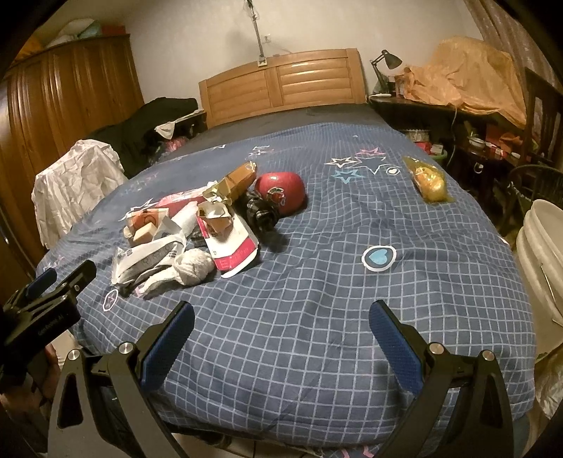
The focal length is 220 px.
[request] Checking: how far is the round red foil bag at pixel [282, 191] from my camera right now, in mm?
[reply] 311 millimeters or so.
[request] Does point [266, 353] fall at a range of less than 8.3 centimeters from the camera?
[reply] no
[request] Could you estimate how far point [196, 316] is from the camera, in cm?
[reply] That's 21.0 centimeters.
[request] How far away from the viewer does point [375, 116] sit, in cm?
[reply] Maybe 102.1 centimeters.
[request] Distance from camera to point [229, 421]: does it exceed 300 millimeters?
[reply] no
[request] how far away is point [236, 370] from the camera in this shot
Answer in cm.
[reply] Maybe 16.1 centimeters.
